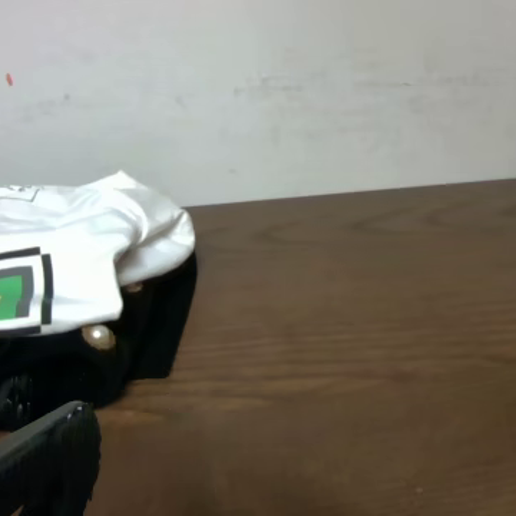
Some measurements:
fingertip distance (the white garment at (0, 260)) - 312 millimetres
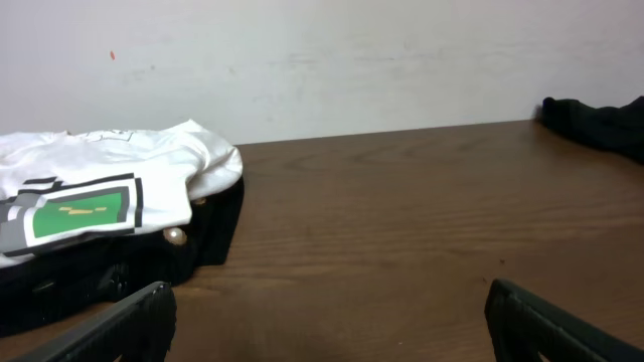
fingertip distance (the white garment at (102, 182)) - 313 millimetres
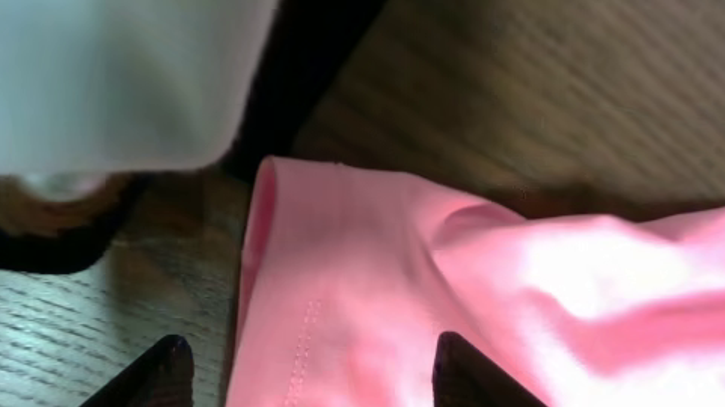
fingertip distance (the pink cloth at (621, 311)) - 116 millimetres
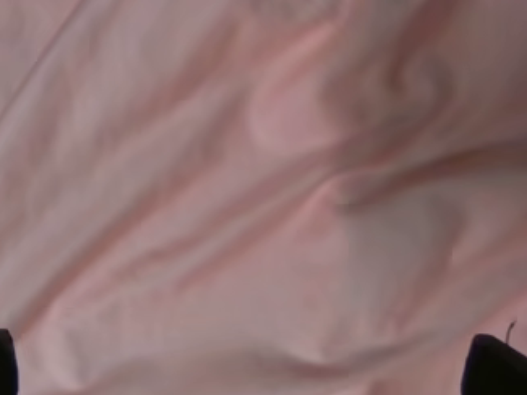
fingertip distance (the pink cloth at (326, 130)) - 161 millimetres
